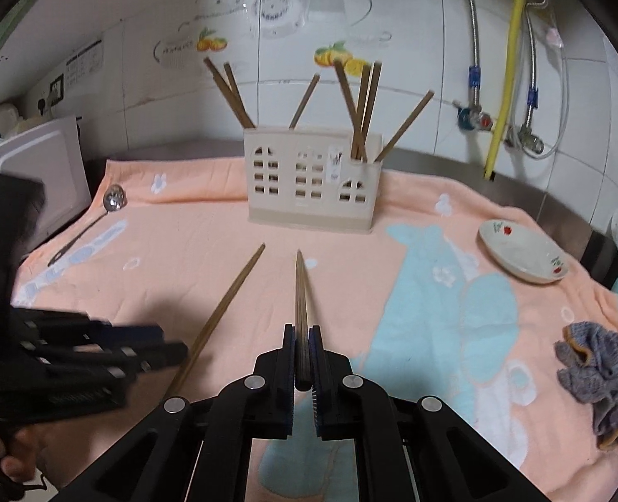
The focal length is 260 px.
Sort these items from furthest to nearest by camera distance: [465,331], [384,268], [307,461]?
[384,268] > [465,331] > [307,461]

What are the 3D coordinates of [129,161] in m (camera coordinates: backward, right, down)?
(-0.454, -0.403, -0.213)

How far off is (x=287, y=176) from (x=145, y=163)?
0.347 m

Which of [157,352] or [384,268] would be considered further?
[384,268]

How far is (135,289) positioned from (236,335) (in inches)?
5.66

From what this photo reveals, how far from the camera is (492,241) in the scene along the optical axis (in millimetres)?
359

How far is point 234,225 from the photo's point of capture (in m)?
0.380

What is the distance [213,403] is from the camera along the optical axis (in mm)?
60

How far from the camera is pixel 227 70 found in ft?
0.846

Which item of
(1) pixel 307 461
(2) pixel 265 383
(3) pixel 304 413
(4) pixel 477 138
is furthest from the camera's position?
(4) pixel 477 138

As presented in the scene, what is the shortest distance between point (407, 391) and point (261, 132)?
0.336 meters

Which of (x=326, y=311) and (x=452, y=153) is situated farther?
(x=452, y=153)

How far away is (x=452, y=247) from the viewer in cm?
36.2

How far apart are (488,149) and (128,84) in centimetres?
77.4

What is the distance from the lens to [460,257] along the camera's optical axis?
33.7 centimetres

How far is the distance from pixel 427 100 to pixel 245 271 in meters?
0.288

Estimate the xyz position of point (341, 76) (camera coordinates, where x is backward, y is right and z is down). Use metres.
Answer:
(-0.193, 0.031, -0.158)

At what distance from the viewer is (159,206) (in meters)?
0.450

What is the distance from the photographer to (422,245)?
361 mm

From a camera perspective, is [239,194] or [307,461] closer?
[307,461]

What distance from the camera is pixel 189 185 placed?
449 mm

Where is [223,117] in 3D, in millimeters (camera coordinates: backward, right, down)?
(-428, -161, -260)

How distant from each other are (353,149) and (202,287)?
0.805 ft
